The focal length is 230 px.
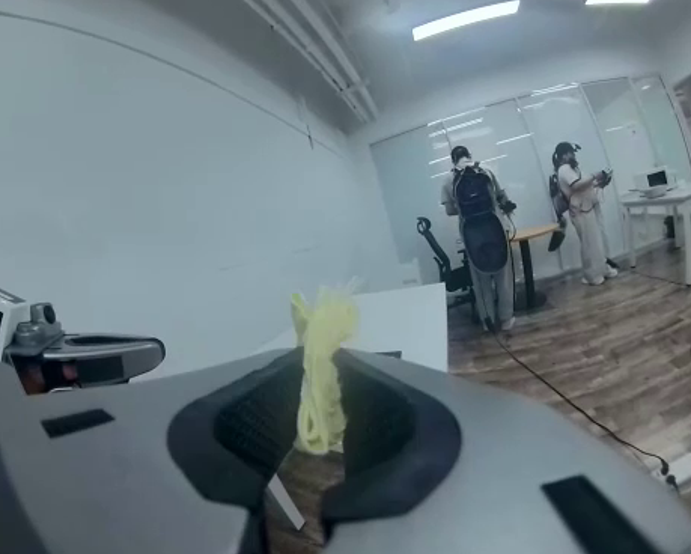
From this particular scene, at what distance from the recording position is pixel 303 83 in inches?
73.30

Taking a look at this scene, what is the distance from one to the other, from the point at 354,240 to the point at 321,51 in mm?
1808

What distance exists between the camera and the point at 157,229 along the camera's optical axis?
2.231ft

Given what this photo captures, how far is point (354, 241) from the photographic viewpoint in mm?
2334

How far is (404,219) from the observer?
2833 millimetres

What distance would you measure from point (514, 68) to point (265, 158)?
10.853 feet

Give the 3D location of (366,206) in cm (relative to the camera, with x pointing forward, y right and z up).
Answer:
(290.8, 28.8, 91.8)

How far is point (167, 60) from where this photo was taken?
2.009 ft

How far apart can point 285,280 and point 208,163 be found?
0.77 m

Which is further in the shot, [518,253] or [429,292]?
[518,253]

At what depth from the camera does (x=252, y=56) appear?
1174 mm

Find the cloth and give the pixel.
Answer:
[321, 368]

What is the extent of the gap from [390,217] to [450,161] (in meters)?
1.05

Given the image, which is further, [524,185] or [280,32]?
[524,185]

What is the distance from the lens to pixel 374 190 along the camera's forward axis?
2.85 m

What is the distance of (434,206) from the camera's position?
268.4 centimetres

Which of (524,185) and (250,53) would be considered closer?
(250,53)

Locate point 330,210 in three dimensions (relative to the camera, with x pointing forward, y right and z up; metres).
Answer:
(1.963, -0.132, 0.596)
